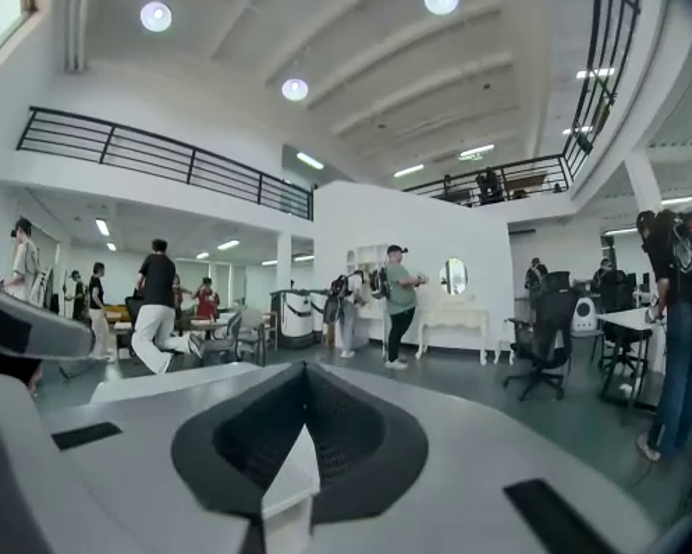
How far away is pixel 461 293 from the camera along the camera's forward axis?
314.0 cm

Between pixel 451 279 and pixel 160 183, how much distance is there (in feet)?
15.680

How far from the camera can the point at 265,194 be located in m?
4.195

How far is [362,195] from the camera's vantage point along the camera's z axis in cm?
422.5

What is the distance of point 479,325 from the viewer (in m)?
2.824

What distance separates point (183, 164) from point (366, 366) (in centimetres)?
434.8

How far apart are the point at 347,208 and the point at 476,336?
339.0 cm

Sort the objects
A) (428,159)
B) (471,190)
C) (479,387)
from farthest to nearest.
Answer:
(428,159), (471,190), (479,387)

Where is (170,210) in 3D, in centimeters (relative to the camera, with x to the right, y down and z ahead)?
(-269.1, -101.6, 247.3)

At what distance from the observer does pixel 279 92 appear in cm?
410.9

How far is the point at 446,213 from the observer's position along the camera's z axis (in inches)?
132.21

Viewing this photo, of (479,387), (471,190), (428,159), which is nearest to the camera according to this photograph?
(479,387)

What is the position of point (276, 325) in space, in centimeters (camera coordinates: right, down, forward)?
(-118.3, 84.7, 346.3)

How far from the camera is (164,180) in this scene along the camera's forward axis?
2.293 meters

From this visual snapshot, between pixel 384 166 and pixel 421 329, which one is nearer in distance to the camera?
pixel 421 329

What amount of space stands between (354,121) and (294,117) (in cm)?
174.1

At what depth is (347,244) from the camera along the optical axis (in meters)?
4.329

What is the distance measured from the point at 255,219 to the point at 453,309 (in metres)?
3.766

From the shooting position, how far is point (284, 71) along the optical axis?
11.578 ft

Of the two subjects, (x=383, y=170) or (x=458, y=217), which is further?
(x=383, y=170)

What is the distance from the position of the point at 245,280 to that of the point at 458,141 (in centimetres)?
922.2

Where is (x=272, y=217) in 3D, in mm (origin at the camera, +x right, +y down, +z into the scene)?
(-1503, -1225, 4038)

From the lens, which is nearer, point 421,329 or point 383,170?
point 421,329
